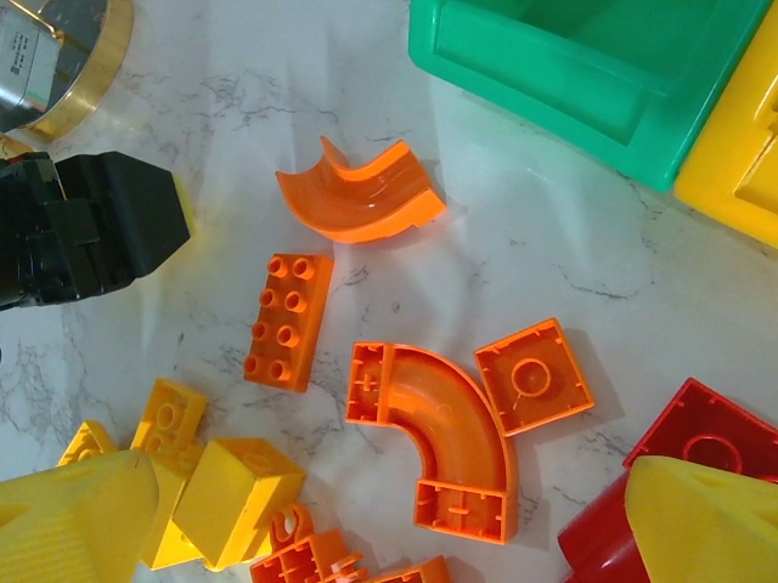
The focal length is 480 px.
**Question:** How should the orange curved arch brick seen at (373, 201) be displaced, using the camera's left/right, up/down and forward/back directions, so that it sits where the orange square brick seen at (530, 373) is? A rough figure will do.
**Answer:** 2 inches to the right, then 3 inches down, then 2 inches back

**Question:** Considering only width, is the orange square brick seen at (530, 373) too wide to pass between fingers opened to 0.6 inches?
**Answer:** yes

